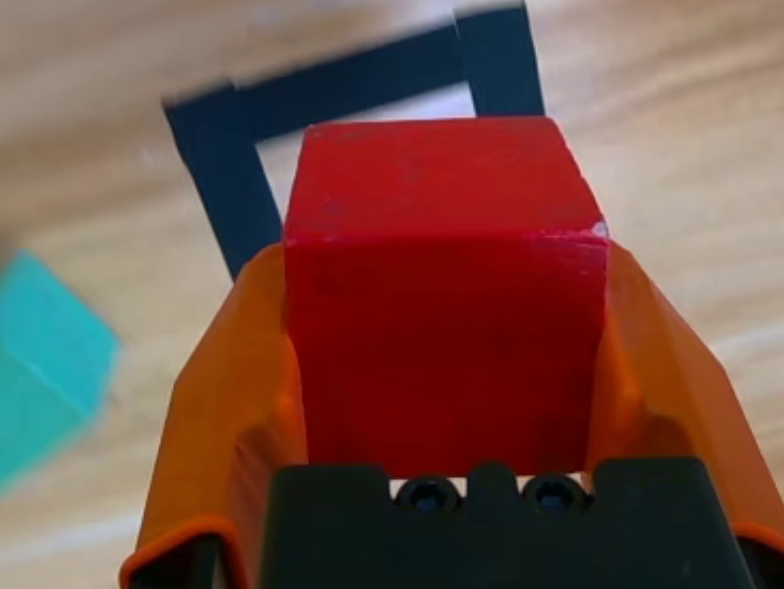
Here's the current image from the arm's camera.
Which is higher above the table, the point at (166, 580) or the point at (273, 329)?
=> The point at (166, 580)
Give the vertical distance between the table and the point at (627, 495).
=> 17.4 centimetres
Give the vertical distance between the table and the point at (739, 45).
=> 0.0 centimetres
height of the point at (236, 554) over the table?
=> 16.1 centimetres
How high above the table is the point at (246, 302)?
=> 12.1 centimetres
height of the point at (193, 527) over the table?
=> 16.0 centimetres
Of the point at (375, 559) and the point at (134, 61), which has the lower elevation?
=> The point at (134, 61)
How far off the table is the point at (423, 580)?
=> 18.0 centimetres
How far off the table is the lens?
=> 22.8 centimetres
